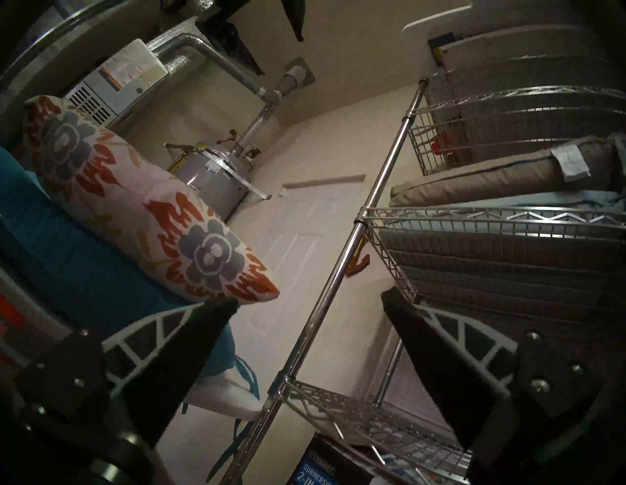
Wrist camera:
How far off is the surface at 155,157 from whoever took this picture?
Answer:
2.07 metres.
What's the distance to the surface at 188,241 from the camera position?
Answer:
0.22 metres.
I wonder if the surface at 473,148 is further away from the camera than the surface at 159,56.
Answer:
No.
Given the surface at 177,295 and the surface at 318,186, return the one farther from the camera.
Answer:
The surface at 318,186.
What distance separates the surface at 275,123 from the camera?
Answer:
2.97 metres.
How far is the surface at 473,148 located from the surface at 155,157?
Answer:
2.44 metres.
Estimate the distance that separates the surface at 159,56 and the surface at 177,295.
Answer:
2.03 metres.
